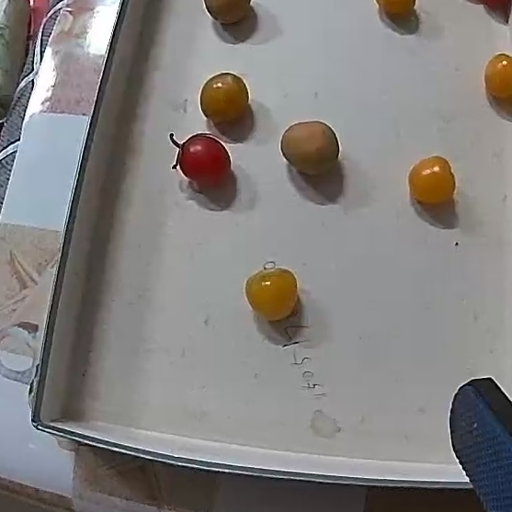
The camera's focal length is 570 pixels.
Which side of the round brown fruit at <310, 143> is the white tray at <162, 363> on in the image, left or right?
Answer: left
Is the round brown fruit at <310, 143> narrower than a width of 10 millimetres? Write 1 for yes and 0 for no.
Answer: 0
Compared to the white tray at <162, 363>, is the round brown fruit at <310, 143> down or up on screen?
Answer: up
